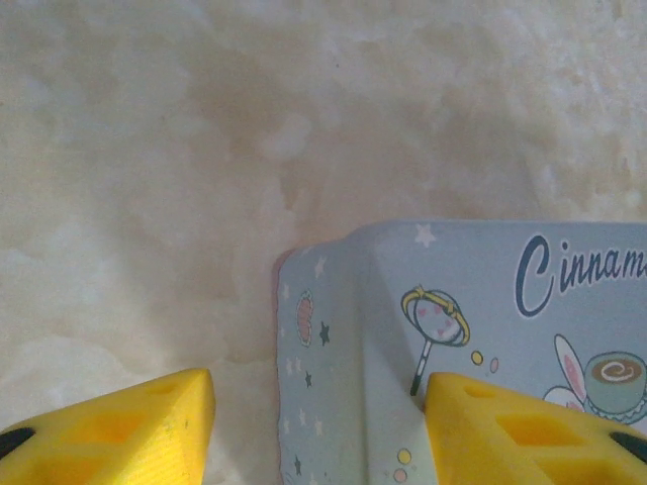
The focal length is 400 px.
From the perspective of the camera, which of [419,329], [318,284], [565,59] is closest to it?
[419,329]

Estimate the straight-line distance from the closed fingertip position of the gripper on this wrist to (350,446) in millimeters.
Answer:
17

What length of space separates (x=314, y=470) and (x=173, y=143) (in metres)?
0.123

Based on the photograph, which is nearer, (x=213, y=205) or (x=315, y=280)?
(x=315, y=280)

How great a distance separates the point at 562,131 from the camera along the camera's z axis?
236mm

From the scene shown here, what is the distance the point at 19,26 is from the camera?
133 mm

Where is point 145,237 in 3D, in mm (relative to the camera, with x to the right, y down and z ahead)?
(-62, -3, 143)

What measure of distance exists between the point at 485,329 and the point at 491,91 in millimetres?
164

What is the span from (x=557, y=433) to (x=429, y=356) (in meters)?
0.032

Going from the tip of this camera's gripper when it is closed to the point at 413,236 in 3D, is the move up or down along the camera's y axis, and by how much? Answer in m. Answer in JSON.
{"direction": "up", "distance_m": 0.036}

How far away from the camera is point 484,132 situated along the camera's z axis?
211mm

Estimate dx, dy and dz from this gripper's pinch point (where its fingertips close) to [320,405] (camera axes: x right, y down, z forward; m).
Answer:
(0.000, 0.012, 0.022)

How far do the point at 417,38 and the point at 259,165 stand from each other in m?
0.109

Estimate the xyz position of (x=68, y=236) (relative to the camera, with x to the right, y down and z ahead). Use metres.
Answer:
(-0.084, -0.003, 0.134)

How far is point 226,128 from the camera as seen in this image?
15.8cm

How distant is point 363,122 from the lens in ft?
0.598

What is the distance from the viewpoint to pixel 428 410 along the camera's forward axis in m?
0.093

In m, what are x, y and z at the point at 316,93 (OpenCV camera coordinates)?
(0.000, -0.067, 0.174)

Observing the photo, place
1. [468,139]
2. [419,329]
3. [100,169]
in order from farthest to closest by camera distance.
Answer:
[468,139]
[100,169]
[419,329]

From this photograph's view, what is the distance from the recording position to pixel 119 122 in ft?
0.468

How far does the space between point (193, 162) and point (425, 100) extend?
118 millimetres

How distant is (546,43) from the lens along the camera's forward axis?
23.7 centimetres

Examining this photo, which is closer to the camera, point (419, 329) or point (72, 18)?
point (419, 329)

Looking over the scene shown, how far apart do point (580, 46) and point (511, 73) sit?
0.229 feet

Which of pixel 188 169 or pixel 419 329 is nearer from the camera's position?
pixel 419 329

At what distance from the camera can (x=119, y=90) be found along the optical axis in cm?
14.3

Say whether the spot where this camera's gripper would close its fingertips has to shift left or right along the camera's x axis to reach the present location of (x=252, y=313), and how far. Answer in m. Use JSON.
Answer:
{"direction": "left", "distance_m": 0.026}
